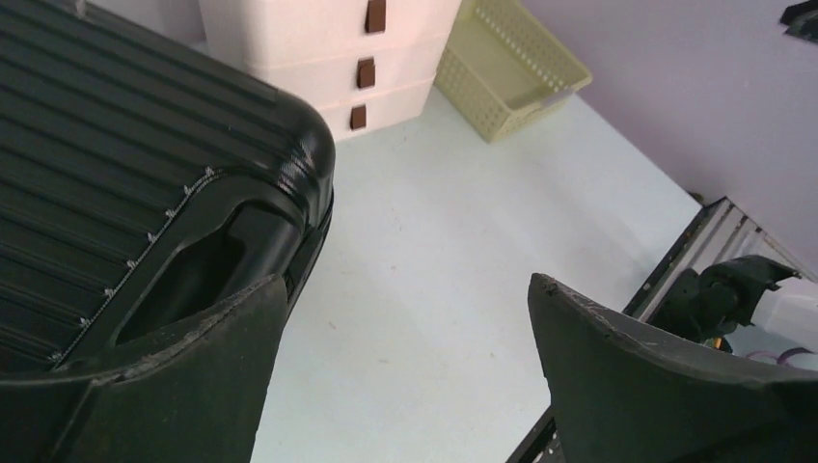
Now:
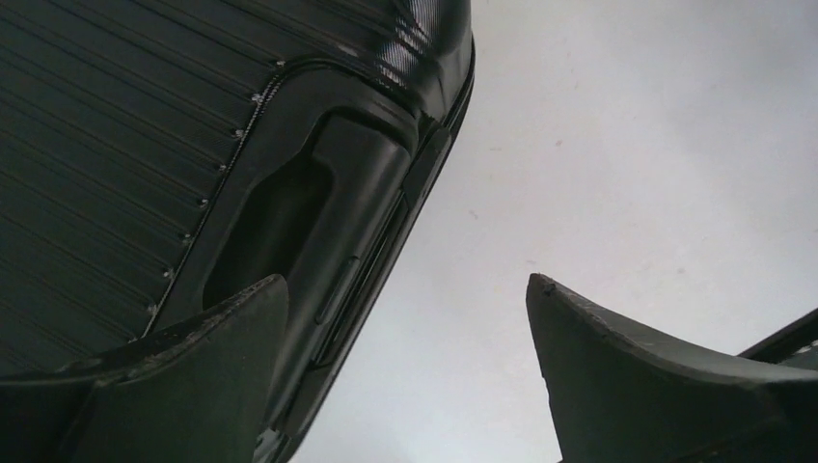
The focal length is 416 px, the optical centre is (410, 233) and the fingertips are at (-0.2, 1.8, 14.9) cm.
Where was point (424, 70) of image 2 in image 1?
[310, 184]
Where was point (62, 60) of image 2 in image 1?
out of view
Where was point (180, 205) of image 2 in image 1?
[105, 264]
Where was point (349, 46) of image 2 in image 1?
[262, 162]
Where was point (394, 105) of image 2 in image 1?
[291, 202]
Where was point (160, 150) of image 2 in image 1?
[90, 222]
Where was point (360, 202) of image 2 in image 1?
[268, 262]
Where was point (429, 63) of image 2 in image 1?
[313, 180]
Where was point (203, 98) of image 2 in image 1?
[139, 187]
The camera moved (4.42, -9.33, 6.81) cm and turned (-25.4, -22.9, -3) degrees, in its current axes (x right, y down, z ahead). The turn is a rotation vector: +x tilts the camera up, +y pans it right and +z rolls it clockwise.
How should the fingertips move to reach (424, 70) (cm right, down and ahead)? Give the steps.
Match in image 1: (310, 184)
Lens distortion: small
Without the rotation = (310, 184) rotated by (25.4, 22.9, 3) degrees = (488, -30)
Parallax in y = -30 - 70 = -100 px
Pixels from centre = -30 - 233 = -263 px
Depth = (focal length * move down - pixels from centre * move ahead) / parallax = (416 * (-9.33) - (-263) * 6.81) / (-100) = (-3881.28 - (-1791.03)) / (-100) = -2090.25 / (-100) = 20.9 cm
Right of the camera = (x - centre x) * depth / focal length = (424 - 410) * 20.9 / 416 = 0.7 cm
Down from the camera = (y - centre y) * depth / focal length = (70 - 233) * 20.9 / 416 = -8.2 cm
From the fingertips = (right, down, depth) - fingertips = (0.7, -8.2, 20.9) - (-0.2, 1.8, 14.9) = (0.9, -10.0, 6.0) cm
Is that point where the fingertips would close? no
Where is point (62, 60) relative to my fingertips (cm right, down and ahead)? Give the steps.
Match in image 1: out of view, so can't triangulate
Depth by eye: about 21.6 cm
Right of the camera: about -18.3 cm
Down from the camera: about -9.1 cm
From the fingertips = (right, down, depth) - fingertips = (-18.3, -9.1, 21.6) - (-0.2, 1.8, 14.9) = (-18.1, -10.9, 6.7) cm
Is that point where the fingertips would close? no
